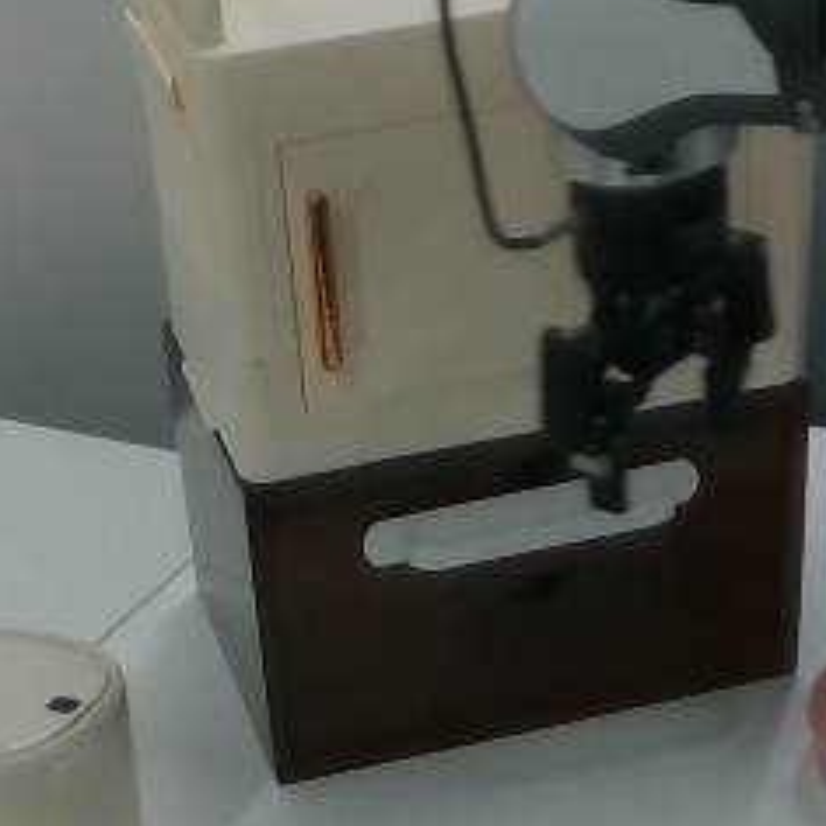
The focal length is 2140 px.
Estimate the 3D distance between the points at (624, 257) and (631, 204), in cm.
2.7
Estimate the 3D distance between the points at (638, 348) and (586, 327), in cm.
3.3
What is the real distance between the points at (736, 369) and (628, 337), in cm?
9.8
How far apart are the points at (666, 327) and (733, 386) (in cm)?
8.6
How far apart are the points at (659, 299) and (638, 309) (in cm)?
1.5
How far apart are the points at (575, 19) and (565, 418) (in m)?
0.257
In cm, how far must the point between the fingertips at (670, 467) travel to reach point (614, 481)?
5.2
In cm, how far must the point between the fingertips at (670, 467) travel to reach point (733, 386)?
5.3
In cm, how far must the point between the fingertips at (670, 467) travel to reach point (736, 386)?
5.3
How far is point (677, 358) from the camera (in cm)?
104.6
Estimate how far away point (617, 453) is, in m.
1.038
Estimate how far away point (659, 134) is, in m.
0.828
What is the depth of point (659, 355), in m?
1.026
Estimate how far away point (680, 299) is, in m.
1.033
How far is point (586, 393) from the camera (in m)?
1.005
